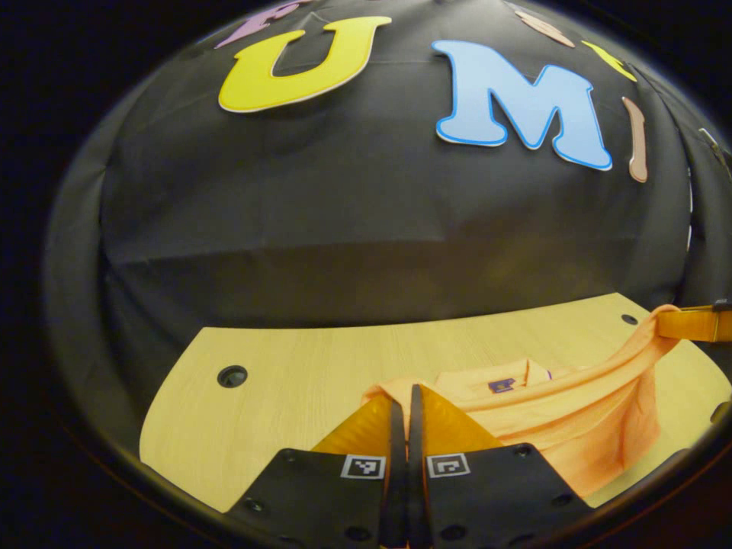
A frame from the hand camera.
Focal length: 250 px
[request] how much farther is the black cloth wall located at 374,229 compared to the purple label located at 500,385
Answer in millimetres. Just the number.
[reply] 107
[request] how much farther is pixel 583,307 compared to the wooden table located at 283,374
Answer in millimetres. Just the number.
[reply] 82
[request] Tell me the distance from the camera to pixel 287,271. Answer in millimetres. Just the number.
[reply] 403
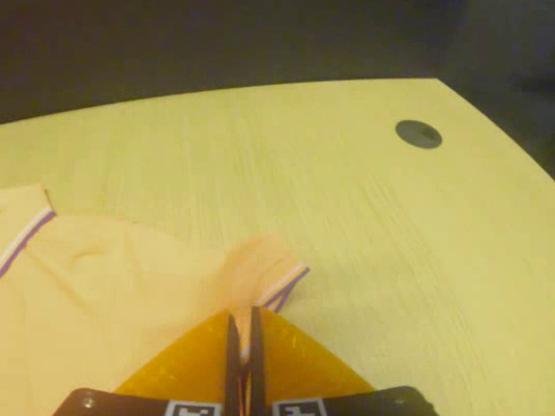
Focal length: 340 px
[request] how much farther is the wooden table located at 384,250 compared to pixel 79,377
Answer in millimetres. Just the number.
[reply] 80
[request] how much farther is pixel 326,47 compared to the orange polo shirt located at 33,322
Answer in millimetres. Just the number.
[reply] 187
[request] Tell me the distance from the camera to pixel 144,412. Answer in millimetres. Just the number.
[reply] 65
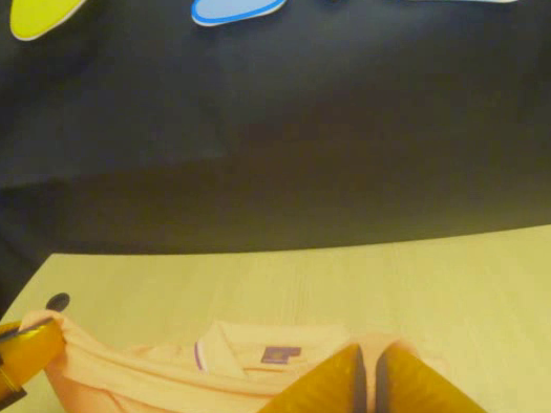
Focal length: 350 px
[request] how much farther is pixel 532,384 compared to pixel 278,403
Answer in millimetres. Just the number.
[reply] 104
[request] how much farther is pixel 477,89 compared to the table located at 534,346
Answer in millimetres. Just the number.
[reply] 61
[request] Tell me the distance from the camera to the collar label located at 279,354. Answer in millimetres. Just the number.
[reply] 311
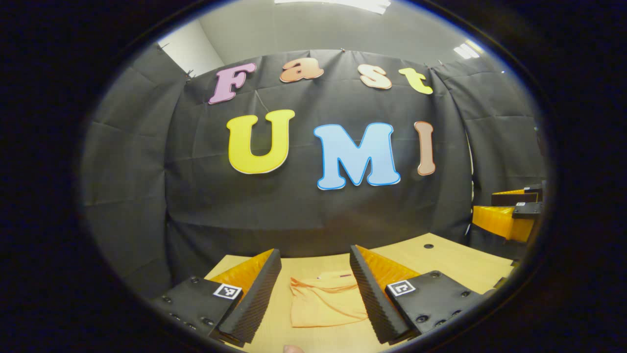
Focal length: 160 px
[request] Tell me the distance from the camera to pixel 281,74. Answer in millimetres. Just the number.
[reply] 666
